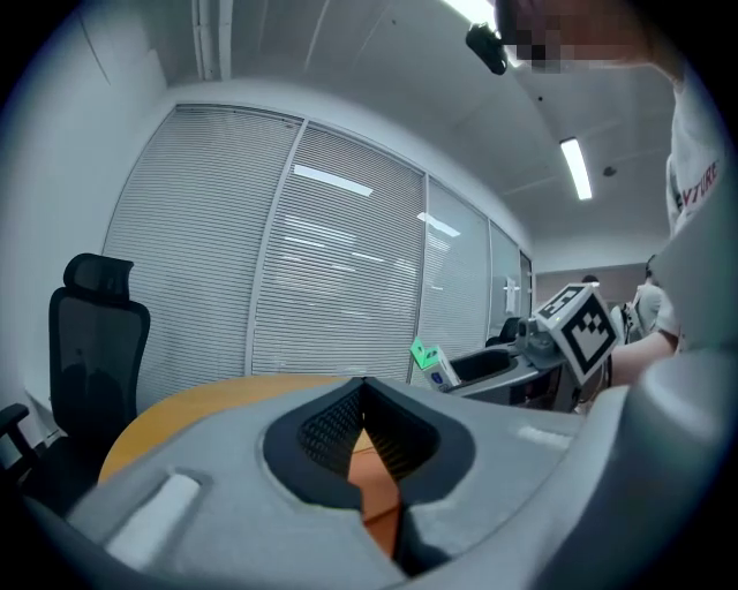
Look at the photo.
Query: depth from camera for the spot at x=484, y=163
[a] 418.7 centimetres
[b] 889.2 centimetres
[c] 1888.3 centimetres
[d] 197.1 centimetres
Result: [d] 197.1 centimetres
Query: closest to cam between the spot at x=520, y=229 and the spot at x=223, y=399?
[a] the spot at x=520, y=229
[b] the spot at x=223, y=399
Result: [b] the spot at x=223, y=399
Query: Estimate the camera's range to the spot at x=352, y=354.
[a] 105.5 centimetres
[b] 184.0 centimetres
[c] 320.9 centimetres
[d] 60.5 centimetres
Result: [a] 105.5 centimetres
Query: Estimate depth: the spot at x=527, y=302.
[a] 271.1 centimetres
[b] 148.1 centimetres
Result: [a] 271.1 centimetres
